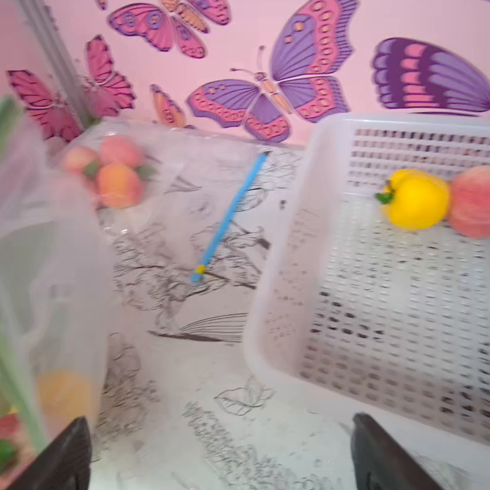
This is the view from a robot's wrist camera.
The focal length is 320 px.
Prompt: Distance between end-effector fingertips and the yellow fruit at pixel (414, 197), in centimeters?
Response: 37.3 centimetres

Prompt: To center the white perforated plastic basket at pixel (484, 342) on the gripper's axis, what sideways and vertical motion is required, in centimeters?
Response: right 26.9 centimetres, down 13.7 centimetres

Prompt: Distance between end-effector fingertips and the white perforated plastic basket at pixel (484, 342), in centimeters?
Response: 36.0 centimetres

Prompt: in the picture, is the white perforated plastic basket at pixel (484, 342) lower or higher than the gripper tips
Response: higher

